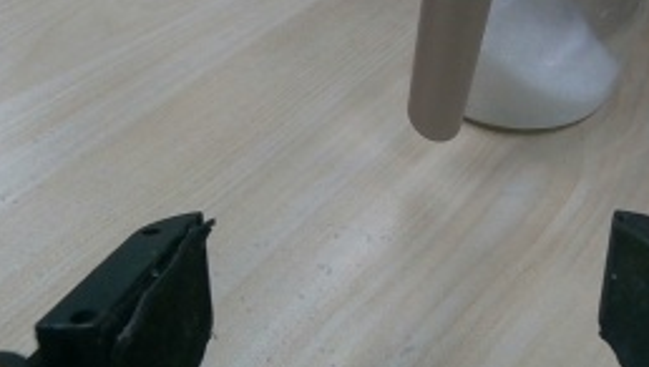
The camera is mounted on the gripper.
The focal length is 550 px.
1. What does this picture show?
Two black gripper fingers reach over a pale wood-grain surface, with a brownish rounded bar and a light grey round-based object at the top right.
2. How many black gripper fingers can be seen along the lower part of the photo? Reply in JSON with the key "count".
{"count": 2}
3. is pixel 579,333 behind pixel 320,162 depth-wise
(Y/N)
N
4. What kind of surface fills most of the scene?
A pale wood-grain surface
5. please estimate depth for pixel 514,212
(in inches) Round it. Use a full sentence.
Pixel 514,212 lies at roughly 7 inches from the camera.
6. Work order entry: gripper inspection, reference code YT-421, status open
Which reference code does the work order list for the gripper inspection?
The reference code listed is YT-421.
7. Need the farther of pixel 511,162 and pixel 6,363 from the camera. Use a full sentence.
Comparing pixel 511,162 with pixel 6,363, the object at greater depth is pixel 511,162.
8. I need to know which of the spot at 572,41 and pixel 184,3 is farther from the camera. Use a full sentence.
Of the two, the spot at 572,41 and pixel 184,3, the farther is pixel 184,3.
